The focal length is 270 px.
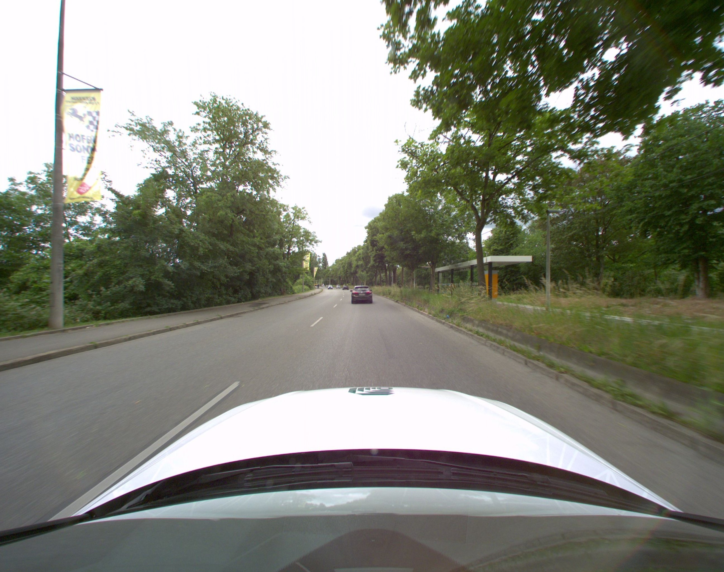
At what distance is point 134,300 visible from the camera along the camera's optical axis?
1235 centimetres

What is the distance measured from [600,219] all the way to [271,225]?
90.3 ft

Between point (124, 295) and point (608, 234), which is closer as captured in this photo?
point (124, 295)

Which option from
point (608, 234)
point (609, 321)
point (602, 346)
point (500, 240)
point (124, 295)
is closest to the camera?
point (602, 346)

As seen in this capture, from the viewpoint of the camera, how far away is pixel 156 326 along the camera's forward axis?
32.1ft

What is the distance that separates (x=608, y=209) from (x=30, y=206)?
39199 millimetres

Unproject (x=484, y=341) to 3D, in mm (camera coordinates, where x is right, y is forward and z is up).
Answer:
(2965, 6823, -1432)

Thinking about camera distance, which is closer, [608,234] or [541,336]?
[541,336]

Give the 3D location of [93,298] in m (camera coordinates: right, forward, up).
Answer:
(-12.21, 12.10, -0.63)

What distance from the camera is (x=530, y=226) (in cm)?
3662

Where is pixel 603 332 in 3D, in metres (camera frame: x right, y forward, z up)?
(4.03, 4.61, -0.80)

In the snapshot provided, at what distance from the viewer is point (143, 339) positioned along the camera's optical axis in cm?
825

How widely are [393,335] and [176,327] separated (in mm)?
8138

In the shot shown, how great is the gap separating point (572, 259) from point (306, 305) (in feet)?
81.8

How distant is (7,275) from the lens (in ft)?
48.2

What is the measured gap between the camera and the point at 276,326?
10.3 meters

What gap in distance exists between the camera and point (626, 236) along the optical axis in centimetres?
2197

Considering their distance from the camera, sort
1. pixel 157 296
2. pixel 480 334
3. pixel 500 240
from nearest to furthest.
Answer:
1. pixel 480 334
2. pixel 157 296
3. pixel 500 240

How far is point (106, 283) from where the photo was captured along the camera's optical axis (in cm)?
1306

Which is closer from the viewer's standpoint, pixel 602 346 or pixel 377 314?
pixel 602 346

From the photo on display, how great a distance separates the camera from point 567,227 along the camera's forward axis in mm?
23855

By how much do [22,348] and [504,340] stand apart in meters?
11.2

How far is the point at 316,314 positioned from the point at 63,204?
9935 mm
